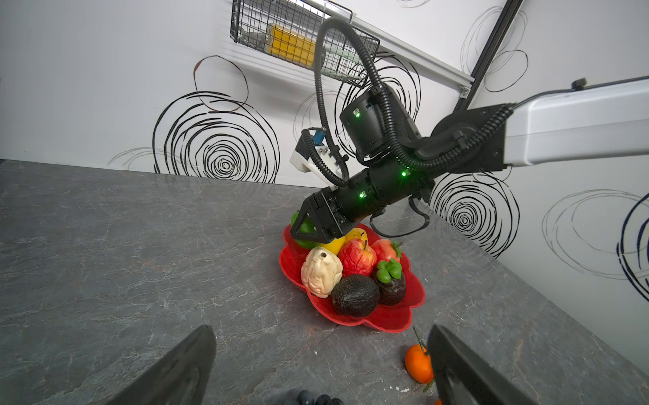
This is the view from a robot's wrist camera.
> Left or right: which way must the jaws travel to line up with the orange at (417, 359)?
right
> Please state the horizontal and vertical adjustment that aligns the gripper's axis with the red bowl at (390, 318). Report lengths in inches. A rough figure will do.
4 in to the right, then 8 in down
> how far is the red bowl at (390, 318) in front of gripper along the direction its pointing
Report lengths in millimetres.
167 mm
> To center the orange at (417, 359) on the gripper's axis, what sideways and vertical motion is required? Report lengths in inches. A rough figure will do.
5 in to the right, then 8 in down
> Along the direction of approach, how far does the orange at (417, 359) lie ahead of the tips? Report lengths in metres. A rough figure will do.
0.12 m
